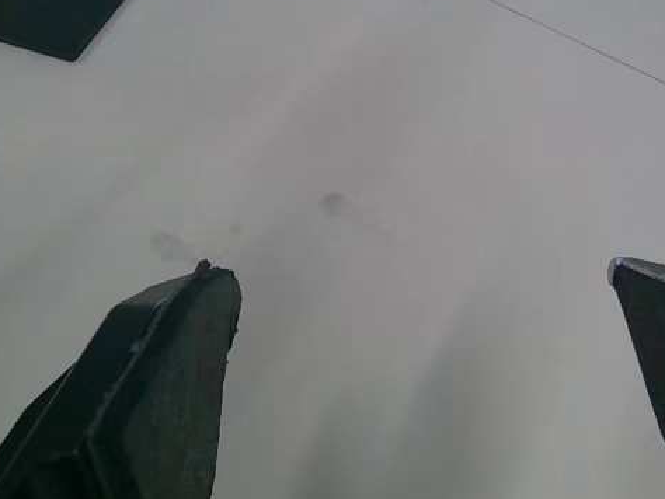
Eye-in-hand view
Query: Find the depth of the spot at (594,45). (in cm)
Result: 25.0
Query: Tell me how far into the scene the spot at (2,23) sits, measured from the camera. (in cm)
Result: 20.6
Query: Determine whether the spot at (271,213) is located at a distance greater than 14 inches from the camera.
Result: Nope
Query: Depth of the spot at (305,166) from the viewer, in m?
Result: 0.190
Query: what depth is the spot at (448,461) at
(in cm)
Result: 14.5
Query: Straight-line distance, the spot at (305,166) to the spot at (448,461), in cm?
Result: 10.2
